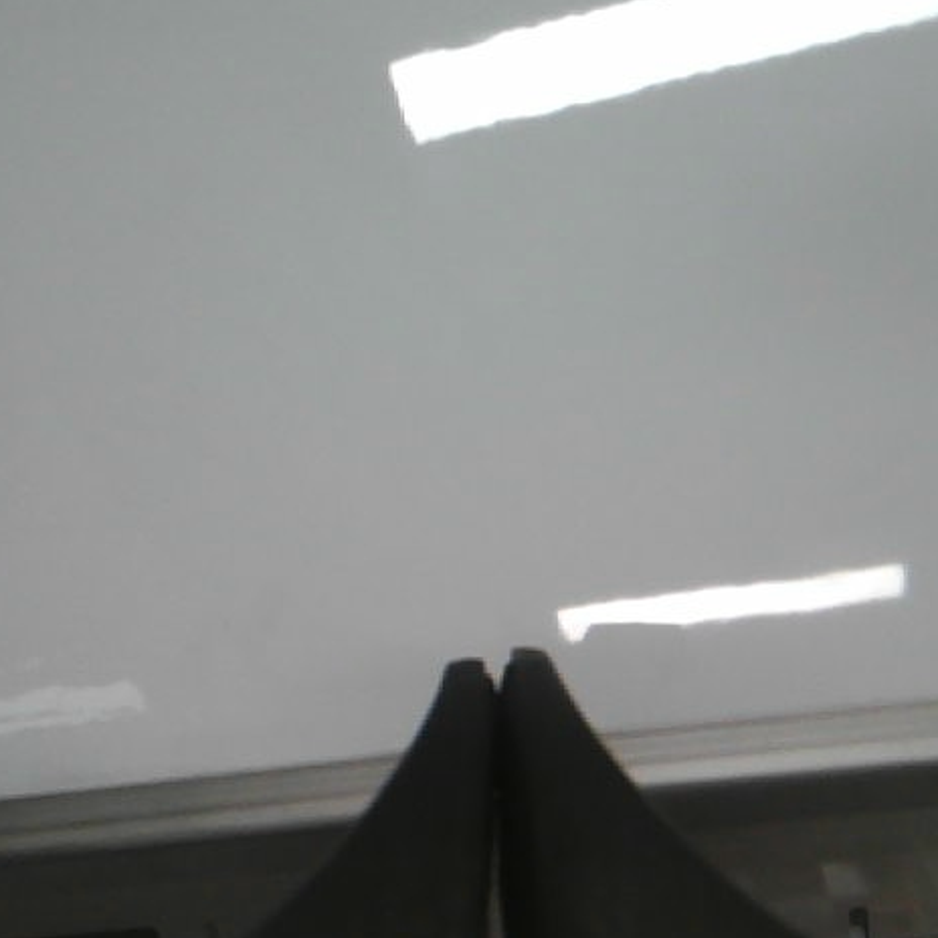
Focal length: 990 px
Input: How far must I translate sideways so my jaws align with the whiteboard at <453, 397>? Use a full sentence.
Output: The TCP must translate sideways to align with the whiteboard at <453, 397>, by 13mm left.
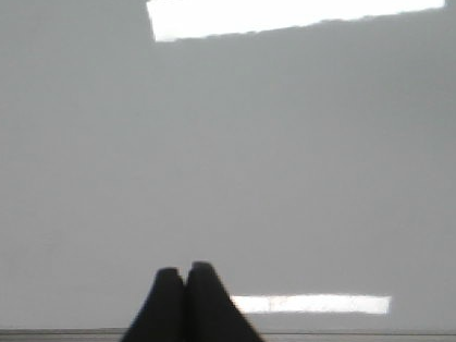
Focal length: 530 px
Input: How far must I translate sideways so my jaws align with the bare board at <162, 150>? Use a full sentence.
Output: The TCP must translate sideways to align with the bare board at <162, 150>, by 13mm left.
